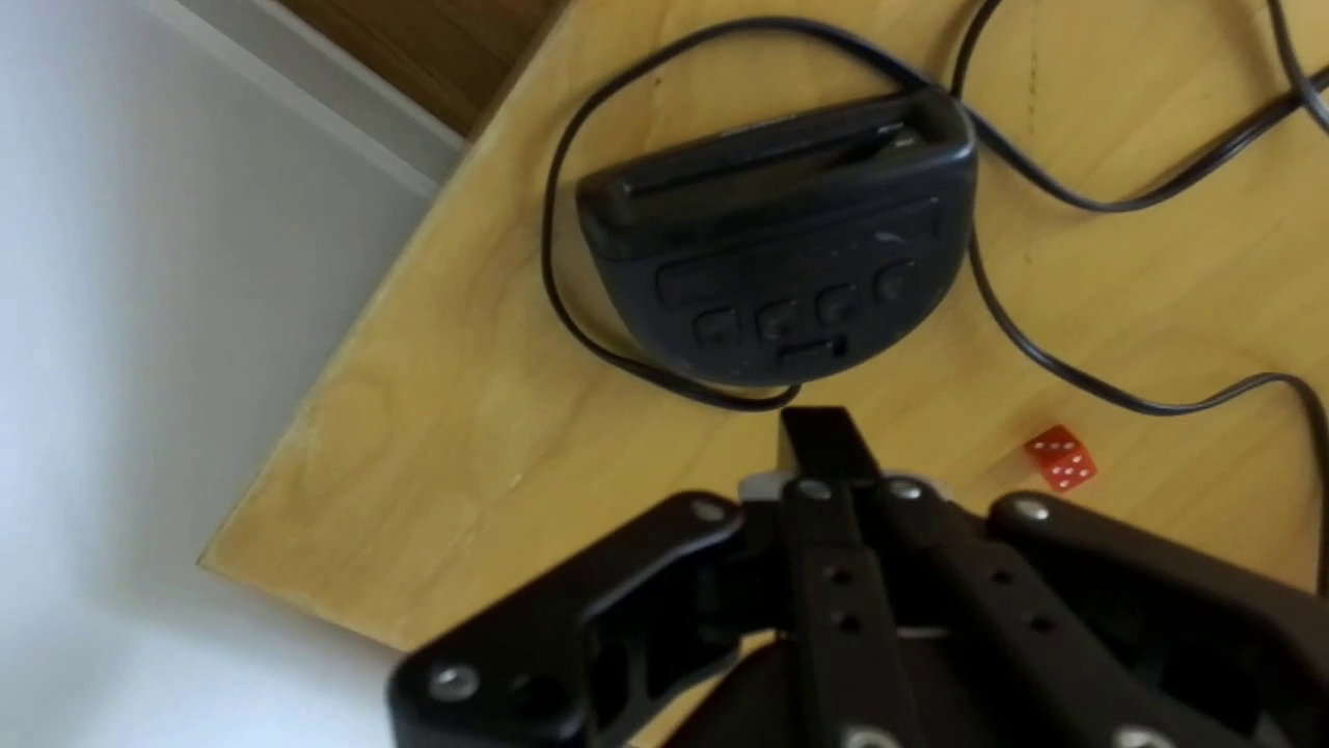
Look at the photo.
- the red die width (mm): 18
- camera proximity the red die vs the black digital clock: black digital clock
